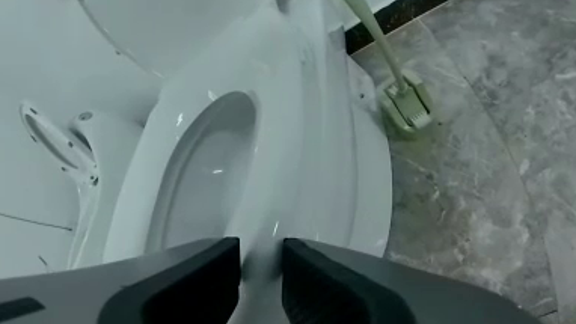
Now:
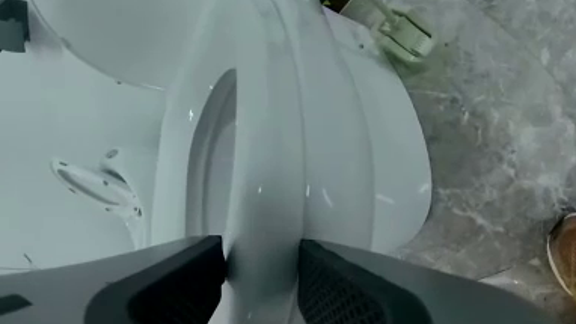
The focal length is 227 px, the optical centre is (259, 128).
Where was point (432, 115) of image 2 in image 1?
[405, 183]
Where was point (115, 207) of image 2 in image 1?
[72, 169]
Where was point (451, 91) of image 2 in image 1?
[430, 167]
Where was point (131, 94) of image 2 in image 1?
[124, 61]
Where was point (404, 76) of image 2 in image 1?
[392, 138]
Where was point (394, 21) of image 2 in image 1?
[402, 88]
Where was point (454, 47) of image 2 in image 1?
[446, 129]
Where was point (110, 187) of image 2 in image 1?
[74, 149]
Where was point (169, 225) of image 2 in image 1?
[135, 216]
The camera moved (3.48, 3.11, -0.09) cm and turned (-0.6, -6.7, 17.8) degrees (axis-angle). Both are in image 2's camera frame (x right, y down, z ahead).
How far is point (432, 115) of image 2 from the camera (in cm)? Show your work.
Same point in image 1: (405, 183)
Lens distortion: too large to triangulate
Depth ≈ 39.2 cm
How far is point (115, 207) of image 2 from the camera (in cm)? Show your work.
Same point in image 1: (72, 169)
Lens distortion: too large to triangulate
Depth ≈ 90.3 cm
